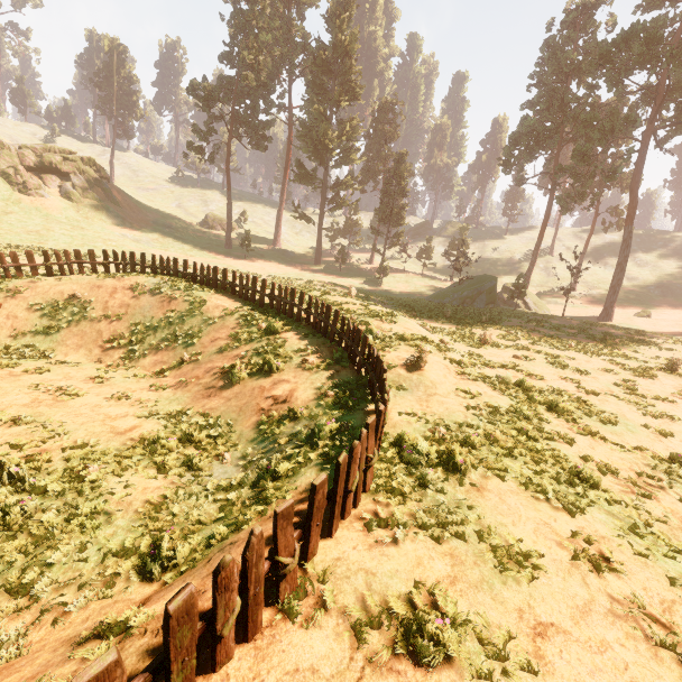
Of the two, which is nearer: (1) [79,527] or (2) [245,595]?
(2) [245,595]

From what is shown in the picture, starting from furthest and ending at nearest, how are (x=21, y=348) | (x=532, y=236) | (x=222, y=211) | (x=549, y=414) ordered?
(x=532, y=236) > (x=222, y=211) > (x=21, y=348) > (x=549, y=414)

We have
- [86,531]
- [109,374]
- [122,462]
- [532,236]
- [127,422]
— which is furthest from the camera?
[532,236]

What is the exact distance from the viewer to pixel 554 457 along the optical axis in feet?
26.3

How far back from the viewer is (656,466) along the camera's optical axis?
332 inches

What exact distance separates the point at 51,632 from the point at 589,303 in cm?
5380

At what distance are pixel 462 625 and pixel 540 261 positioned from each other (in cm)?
7351

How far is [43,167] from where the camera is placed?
42776mm

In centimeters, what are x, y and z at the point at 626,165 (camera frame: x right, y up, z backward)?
(3475, 2134, -4389)

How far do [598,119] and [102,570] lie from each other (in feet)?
143

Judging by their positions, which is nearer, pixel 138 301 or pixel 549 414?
pixel 549 414

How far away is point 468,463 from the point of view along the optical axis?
22.8 feet

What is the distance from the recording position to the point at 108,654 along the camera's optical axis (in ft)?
7.75

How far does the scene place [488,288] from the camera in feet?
114

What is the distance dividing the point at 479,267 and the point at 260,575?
69.7 metres

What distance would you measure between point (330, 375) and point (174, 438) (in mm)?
4767

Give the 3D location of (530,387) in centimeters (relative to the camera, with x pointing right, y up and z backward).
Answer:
(667, -165, -1259)

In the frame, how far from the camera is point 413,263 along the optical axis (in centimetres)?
6859

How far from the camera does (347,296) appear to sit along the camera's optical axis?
2017 centimetres

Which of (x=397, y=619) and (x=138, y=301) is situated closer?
(x=397, y=619)

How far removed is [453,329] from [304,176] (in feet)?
117

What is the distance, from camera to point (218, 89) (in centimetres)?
4587

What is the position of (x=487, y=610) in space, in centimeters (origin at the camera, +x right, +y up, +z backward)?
(173, -319, -417)
